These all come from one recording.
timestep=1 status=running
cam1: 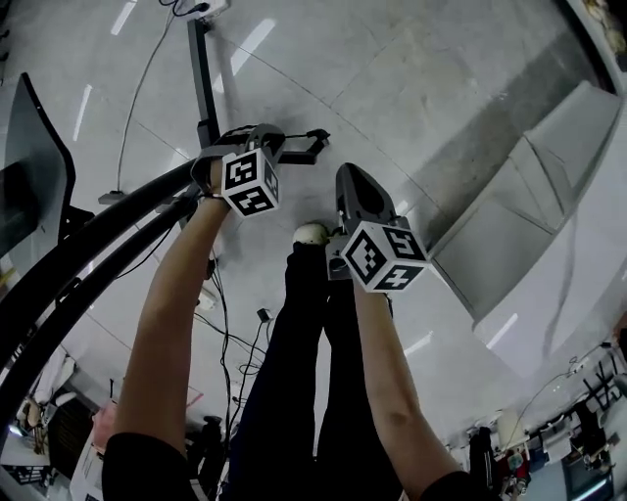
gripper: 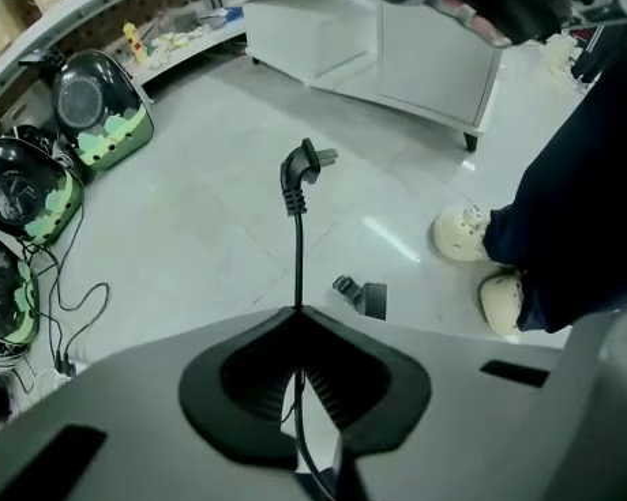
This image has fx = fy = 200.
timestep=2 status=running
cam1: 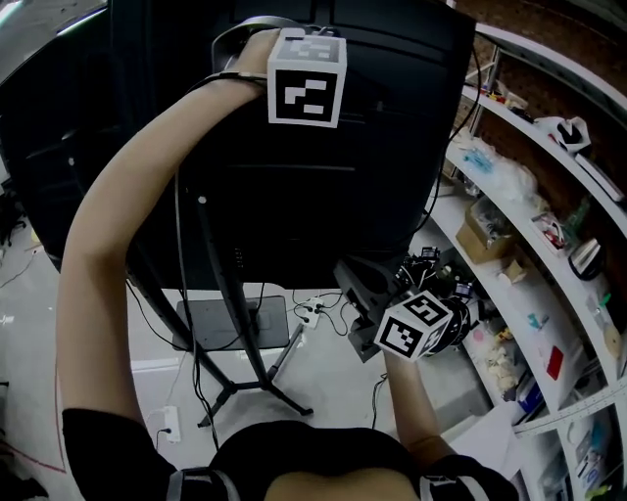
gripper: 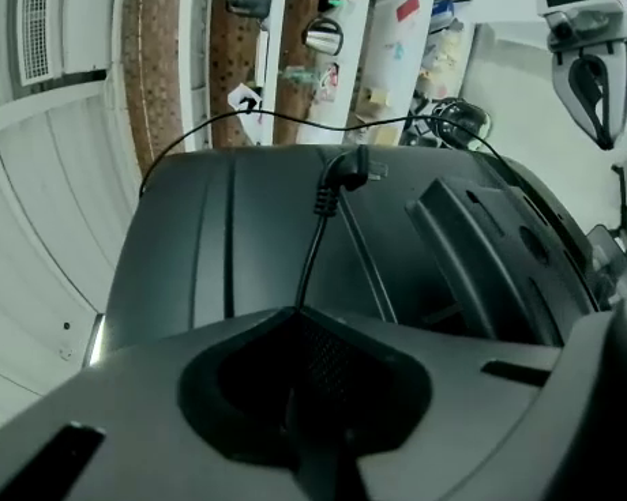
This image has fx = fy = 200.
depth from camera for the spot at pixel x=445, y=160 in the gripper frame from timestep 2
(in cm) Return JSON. {"estimate_cm": 30.0}
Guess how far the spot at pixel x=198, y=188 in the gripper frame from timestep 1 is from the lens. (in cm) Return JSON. {"estimate_cm": 46.8}
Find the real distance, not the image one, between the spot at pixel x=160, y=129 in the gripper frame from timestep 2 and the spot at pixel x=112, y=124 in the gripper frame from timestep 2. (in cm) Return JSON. {"estimate_cm": 38.5}
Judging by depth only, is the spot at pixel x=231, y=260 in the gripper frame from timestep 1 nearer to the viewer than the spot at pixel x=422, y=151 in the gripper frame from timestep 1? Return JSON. {"estimate": true}
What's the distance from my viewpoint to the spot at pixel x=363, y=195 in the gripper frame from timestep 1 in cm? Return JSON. {"estimate_cm": 44.6}
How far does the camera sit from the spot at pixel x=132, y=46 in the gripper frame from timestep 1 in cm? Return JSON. {"estimate_cm": 44.2}
